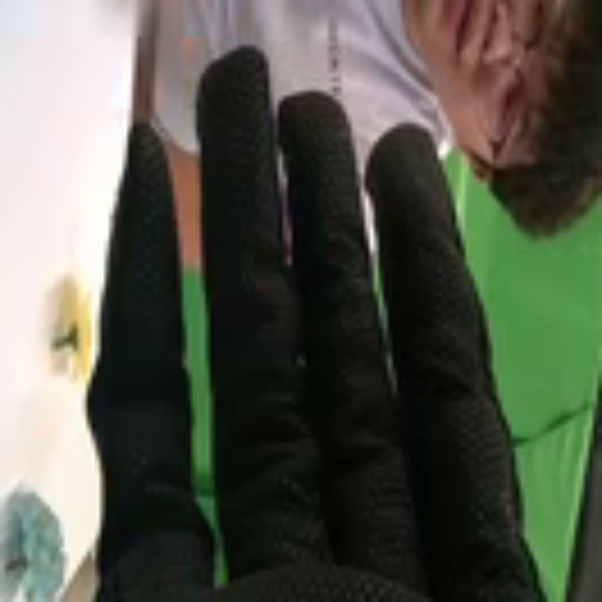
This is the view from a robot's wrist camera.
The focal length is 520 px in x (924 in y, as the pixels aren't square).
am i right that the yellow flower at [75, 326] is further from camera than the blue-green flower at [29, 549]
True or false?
true
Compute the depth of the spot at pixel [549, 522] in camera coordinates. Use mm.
1390 millimetres
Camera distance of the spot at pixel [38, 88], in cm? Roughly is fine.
31 centimetres
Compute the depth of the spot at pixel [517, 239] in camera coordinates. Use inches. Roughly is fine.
53 inches
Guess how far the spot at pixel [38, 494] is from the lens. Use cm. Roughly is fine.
36 centimetres
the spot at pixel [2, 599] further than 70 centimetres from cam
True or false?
false
